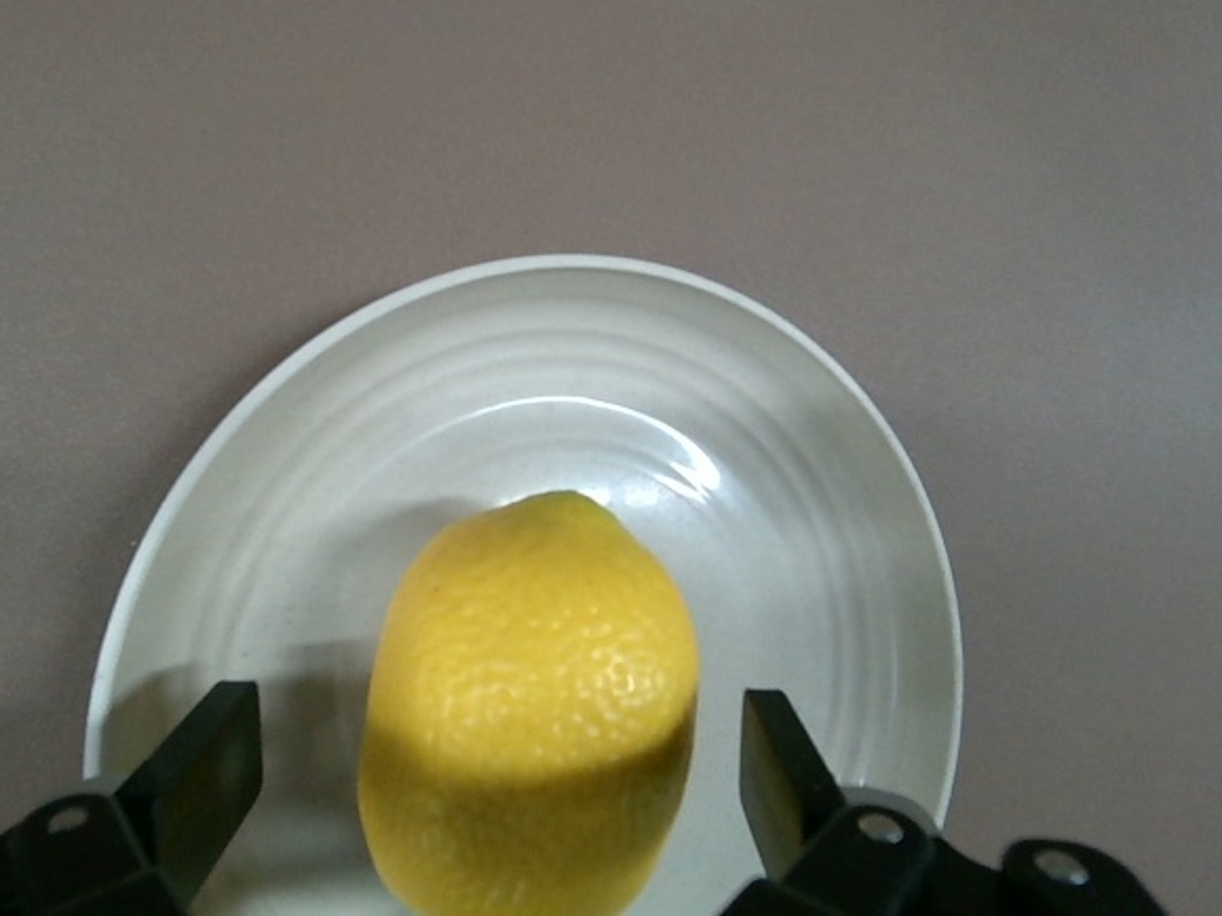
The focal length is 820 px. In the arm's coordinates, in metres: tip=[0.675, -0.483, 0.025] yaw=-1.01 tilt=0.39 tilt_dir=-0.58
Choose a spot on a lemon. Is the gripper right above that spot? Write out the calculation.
Lemon: pixel (526, 752)
Spot straight below the gripper: (501, 727)
Offset right in the picture ~ -0.007 m (measured in the arm's xy plane; from this camera angle, the point appears right of the landing spot)
Offset up in the picture ~ 0.007 m (measured in the arm's xy plane; from this camera angle, the point appears below the landing spot)
Picture right, in the arm's axes = (cos(yaw), sin(yaw)) = (cos(-1.01), sin(-1.01)) = (0.532, -0.847)
Picture up, in the arm's axes = (-sin(yaw), cos(yaw)) = (0.847, 0.532)
Move = offset right * picture right + offset up * picture up = -0.007 * (0.532, -0.847) + 0.007 * (0.847, 0.532) = (0.002, 0.010) m
Goal = tip + move = (0.675, -0.483) + (0.002, 0.010) = (0.677, -0.473) m
Length of the move = sqrt(0.002**2 + 0.010**2) = 0.010 m
Lined up (within 0.02 m)? 0.010 < 0.02, so yes
